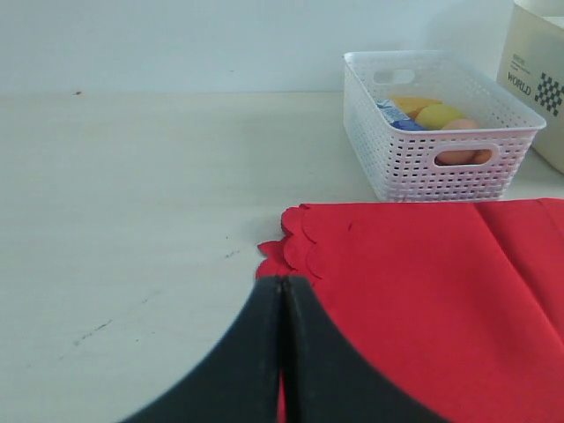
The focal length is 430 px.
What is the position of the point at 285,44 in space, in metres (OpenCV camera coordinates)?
(0.008, -0.211, 0.623)

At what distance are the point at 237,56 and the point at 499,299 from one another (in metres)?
0.467

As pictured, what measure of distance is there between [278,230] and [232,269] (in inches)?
2.46

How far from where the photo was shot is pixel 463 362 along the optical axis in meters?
0.289

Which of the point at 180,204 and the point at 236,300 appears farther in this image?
the point at 180,204

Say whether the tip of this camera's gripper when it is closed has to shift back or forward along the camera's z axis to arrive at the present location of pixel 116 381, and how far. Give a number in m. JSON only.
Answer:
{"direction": "forward", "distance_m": 0.163}

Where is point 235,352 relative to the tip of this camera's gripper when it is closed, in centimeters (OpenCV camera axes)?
(-1.0, -0.3, -4.1)

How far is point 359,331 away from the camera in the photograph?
0.308m

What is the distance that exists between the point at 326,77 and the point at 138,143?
0.295 meters

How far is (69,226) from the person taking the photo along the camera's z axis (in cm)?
40.5

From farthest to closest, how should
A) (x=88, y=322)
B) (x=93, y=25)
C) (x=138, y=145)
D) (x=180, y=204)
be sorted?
(x=93, y=25)
(x=138, y=145)
(x=180, y=204)
(x=88, y=322)

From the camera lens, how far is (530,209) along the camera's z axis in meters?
0.415

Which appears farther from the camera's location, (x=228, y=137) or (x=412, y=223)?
(x=228, y=137)

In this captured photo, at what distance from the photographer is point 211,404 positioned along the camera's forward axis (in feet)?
0.203

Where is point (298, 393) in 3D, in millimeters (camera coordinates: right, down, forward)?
(3, 32, 70)

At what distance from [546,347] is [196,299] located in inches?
9.81

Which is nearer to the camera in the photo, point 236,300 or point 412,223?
point 236,300

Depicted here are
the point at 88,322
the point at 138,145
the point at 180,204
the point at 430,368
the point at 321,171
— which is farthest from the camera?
the point at 138,145

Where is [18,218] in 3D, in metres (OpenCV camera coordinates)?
(-0.248, 0.025, 0.414)

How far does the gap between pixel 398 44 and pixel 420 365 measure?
0.482 meters

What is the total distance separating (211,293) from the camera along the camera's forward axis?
34.1 centimetres

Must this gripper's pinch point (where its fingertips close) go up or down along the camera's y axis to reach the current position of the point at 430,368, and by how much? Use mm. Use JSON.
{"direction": "down", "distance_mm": 83}

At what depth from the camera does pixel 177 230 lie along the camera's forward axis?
0.401 meters

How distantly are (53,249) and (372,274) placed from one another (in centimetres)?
27.3

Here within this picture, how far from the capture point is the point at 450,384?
0.907ft

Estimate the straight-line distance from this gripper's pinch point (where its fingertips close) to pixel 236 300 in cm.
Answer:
22.4

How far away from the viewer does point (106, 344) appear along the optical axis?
0.304 meters
